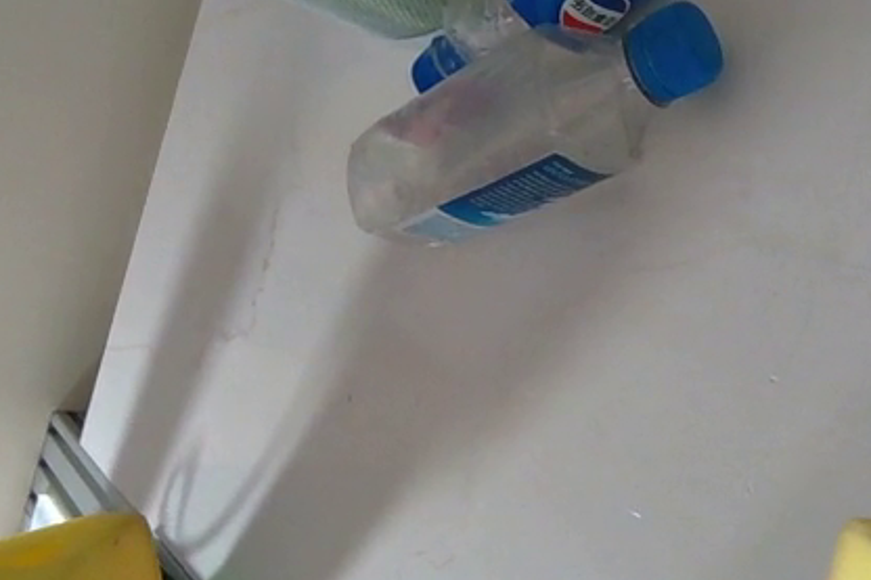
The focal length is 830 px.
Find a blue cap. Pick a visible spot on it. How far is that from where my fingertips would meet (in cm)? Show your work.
Where the fingertips would meet: at (493, 557), depth ≈ 9.4 cm
Blue cap: at (675, 53), depth ≈ 27.1 cm
Forward = object depth - fingertip depth = 27.1 - 9.4 = 17.7 cm
Right of the fingertips ≈ 6.2 cm
Down from the fingertips ≈ -10.3 cm
Straight-line distance = √(forward² + right² + down²) = √(17.7² + 6.2² + (-10.3)²) = 21.4 cm
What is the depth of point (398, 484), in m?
0.382
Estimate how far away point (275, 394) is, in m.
0.467
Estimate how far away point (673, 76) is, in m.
0.275
